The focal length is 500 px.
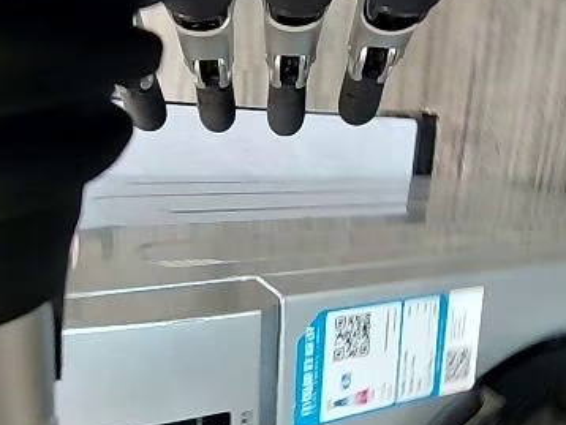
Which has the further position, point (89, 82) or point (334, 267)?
point (334, 267)

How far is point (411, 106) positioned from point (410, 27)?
1.025 metres

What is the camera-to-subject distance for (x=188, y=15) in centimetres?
12.8

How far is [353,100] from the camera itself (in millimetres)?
177

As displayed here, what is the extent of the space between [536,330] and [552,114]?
57.2 centimetres

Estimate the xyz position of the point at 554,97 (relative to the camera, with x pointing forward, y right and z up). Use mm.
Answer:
(826, 428, 182)

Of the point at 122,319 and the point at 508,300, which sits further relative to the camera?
the point at 508,300

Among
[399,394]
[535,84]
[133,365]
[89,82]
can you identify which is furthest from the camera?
[535,84]

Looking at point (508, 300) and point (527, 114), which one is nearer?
point (508, 300)

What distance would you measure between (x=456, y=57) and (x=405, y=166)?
0.832 ft

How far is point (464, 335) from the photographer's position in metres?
0.342

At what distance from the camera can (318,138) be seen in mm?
835

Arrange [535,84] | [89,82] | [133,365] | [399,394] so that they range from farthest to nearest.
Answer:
1. [535,84]
2. [399,394]
3. [133,365]
4. [89,82]

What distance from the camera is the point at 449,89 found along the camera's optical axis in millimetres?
1009

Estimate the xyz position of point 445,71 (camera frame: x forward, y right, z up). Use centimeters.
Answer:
(102.0, 32.0, 27.8)

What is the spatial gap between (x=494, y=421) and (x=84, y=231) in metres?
0.343

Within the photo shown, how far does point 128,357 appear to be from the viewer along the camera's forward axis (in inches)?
9.75

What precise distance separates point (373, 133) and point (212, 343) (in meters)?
0.686

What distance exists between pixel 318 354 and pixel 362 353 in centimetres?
3.1

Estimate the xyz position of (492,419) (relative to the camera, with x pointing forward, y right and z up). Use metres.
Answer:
(0.349, 0.144, -0.143)

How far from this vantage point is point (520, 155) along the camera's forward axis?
88.0 cm

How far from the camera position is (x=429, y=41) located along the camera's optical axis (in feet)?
3.452

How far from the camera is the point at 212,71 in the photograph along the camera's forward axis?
0.165 meters
